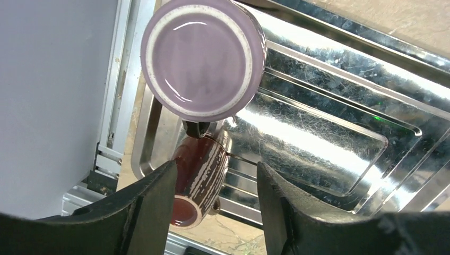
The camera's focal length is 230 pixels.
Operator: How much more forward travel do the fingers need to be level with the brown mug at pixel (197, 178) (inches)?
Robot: 1.0 in
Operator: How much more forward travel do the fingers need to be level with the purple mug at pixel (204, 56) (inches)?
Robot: 2.0 in
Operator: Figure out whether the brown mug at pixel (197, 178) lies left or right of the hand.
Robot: left
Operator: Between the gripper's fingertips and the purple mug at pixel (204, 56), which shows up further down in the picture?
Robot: the gripper's fingertips
